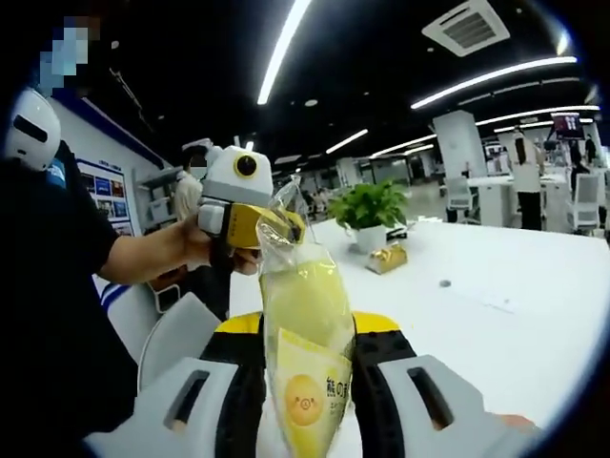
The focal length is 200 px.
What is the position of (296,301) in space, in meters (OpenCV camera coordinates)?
(-0.004, 0.031, 0.078)

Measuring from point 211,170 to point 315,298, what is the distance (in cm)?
17.9

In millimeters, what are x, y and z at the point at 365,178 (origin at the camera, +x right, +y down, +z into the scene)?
(1603, -1300, 5208)

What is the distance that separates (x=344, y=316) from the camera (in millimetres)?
80

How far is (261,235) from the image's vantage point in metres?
0.094

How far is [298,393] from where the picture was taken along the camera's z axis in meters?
0.061

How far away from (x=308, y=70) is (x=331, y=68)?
1.146 feet

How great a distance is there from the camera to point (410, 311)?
417 millimetres

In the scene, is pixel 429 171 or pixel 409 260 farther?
pixel 429 171

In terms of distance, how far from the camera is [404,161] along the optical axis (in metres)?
4.924

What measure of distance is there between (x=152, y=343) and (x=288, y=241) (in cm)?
39.0

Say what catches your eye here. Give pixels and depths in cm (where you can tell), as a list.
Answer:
- small gold packet (388,255): 66.2 cm
- potted plant (370,212): 79.4 cm
- worktop (496,324)
- clear plastic bag (305,315)

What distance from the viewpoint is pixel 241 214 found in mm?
115

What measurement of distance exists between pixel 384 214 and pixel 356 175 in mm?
4803

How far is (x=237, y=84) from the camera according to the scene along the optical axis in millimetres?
2202

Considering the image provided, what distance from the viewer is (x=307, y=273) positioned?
0.084 metres

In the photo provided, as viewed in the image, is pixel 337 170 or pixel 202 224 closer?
pixel 202 224

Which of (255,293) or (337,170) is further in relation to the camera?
(337,170)
